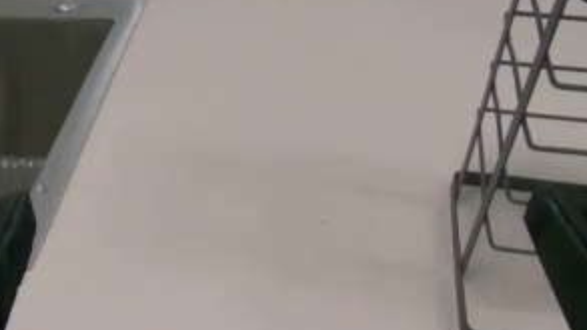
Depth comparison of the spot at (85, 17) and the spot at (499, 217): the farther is the spot at (85, 17).
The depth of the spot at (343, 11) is 28.1 in.
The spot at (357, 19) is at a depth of 27.5 in.
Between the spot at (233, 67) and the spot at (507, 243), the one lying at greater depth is the spot at (233, 67).
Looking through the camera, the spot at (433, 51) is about 25.4 in away.
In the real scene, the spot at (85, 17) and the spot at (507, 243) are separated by 18.0 in, point to point.
